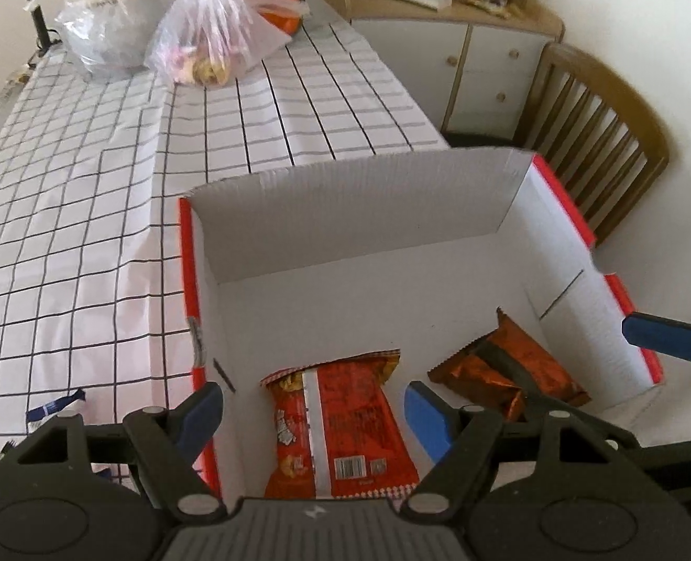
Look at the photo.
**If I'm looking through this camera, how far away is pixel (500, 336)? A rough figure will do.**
27 cm

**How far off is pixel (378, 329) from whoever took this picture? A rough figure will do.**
31 cm

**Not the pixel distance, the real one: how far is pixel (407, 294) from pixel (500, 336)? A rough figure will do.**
9 cm

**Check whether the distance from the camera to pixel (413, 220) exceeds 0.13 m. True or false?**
True

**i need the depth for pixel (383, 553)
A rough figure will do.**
5 cm

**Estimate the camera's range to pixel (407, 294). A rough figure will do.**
33 cm

